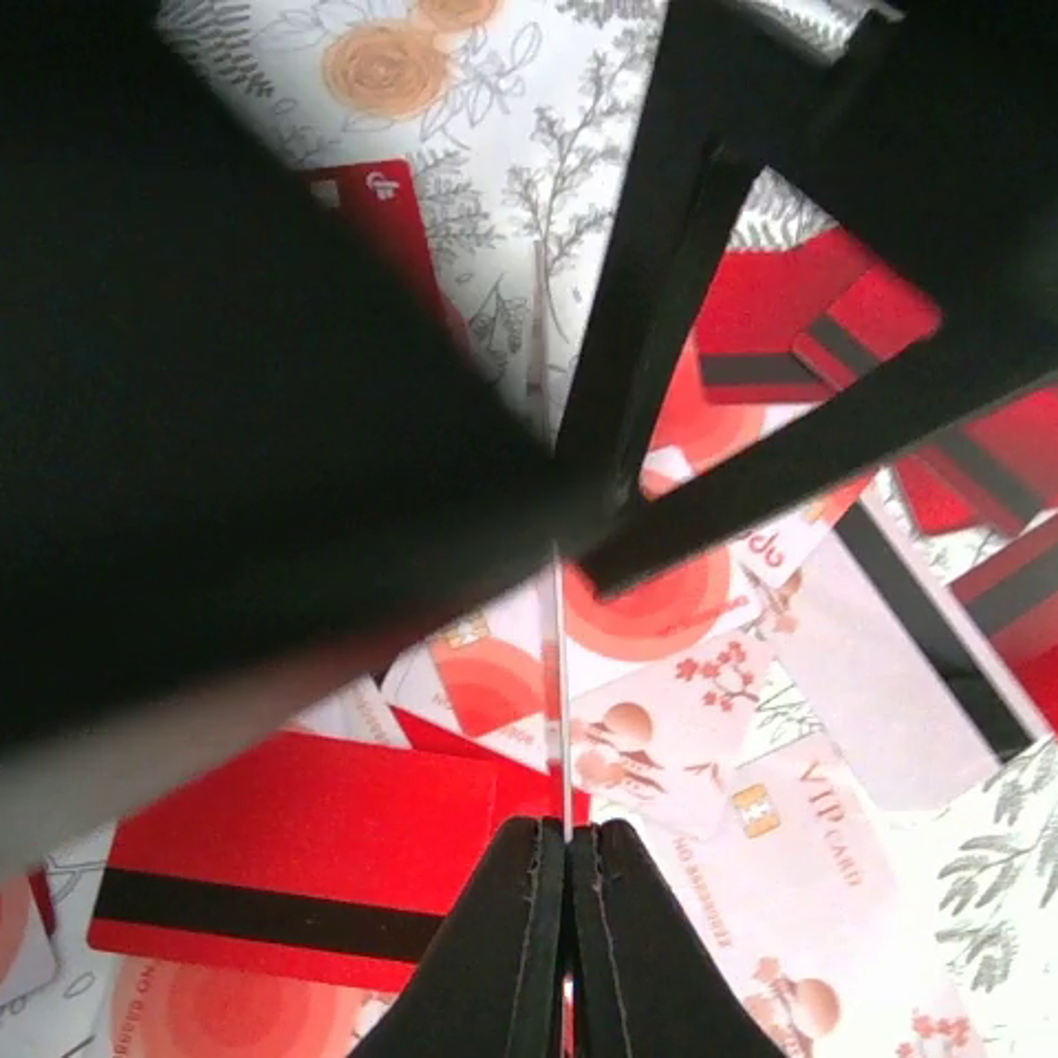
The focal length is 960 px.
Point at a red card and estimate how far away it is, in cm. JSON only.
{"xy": [292, 869], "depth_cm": 22.2}
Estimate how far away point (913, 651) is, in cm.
25.8
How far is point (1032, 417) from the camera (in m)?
0.286
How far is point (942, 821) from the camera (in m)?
0.243
